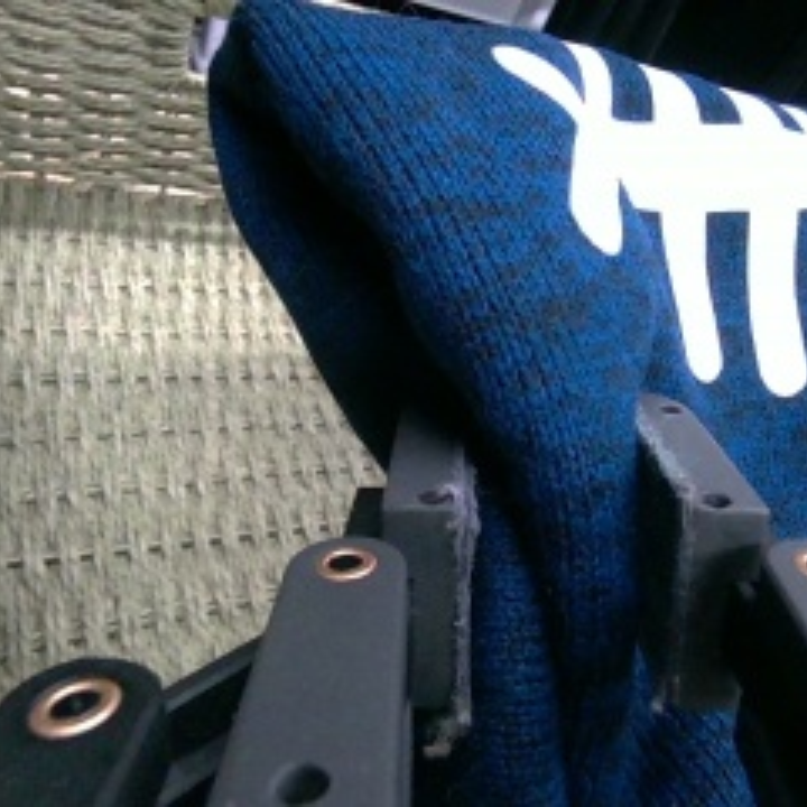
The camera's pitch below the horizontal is 48 degrees.
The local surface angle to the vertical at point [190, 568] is 90 degrees.
